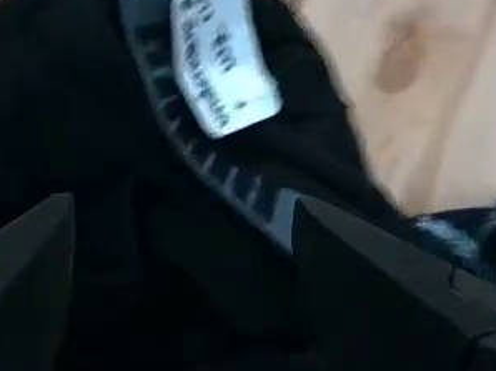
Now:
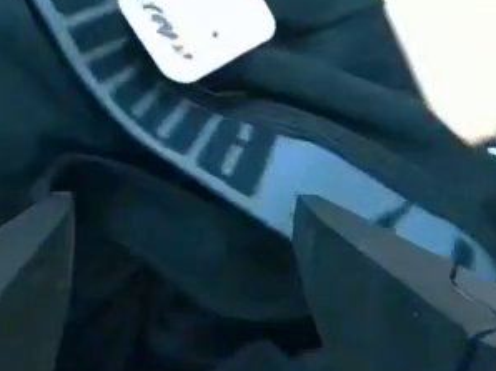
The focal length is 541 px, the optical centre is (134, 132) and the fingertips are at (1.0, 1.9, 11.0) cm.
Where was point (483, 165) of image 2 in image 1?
[413, 233]
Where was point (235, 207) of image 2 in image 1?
[257, 229]
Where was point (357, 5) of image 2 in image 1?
[331, 105]
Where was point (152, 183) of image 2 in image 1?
[188, 212]
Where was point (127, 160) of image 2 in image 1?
[171, 188]
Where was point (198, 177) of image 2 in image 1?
[232, 203]
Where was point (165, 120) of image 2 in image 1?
[206, 159]
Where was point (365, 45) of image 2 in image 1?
[336, 135]
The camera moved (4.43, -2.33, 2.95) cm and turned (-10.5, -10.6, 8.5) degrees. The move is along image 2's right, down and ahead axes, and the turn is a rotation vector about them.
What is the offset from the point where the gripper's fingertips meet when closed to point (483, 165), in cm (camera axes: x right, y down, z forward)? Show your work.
Same point in image 1: (413, 233)
Lens distortion: small
With the camera's turn undone = (413, 233) rotated by (10.5, 10.6, -8.5) degrees = (557, 84)
Disparity in y = 84 - 165 = -81 px
Pixels from centre = 84 - 132 = -48 px
Depth = (focal length × move down - pixels from centre × move ahead) / disparity = (541 × (-2.33) - (-48) × 2.95) / (-81) = (-1260.53 - (-141.6)) / (-81) = -1118.93 / (-81) = 13.8 cm
Right of the camera = (x - centre x) × depth / focal length = (483 - 134) × 13.8 / 541 = 8.9 cm
Down from the camera = (y - centre y) × depth / focal length = (165 - 132) × 13.8 / 541 = 0.8 cm
Offset = (right, down, depth) - fingertips = (8.9, 0.8, 13.8) - (1.0, 1.9, 11.0) = (7.9, -1.1, 2.8) cm
If I closed now, would that point be between the fingertips? no
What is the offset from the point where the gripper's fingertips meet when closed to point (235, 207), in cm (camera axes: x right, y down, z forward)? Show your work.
Same point in image 1: (257, 229)
Lens distortion: small
With the camera's turn undone = (257, 229) rotated by (10.5, 10.6, -8.5) degrees = (372, 104)
Disparity in x = 372 - 235 = 137 px
Pixels from centre = 372 - 134 = 238 px
Depth = (focal length × move right - pixels from centre × move ahead) / disparity = (541 × 4.43 - 238 × 2.95) / 137 = (2396.63 - 702.1) / 137 = 1694.53 / 137 = 12.4 cm
Right of the camera = (x - centre x) × depth / focal length = (235 - 134) × 12.4 / 541 = 2.3 cm
Down from the camera = (y - centre y) × depth / focal length = (207 - 132) × 12.4 / 541 = 1.7 cm
Offset = (right, down, depth) - fingertips = (2.3, 1.7, 12.4) - (1.0, 1.9, 11.0) = (1.3, -0.2, 1.4) cm
If I closed now, would that point be between the fingertips? maybe
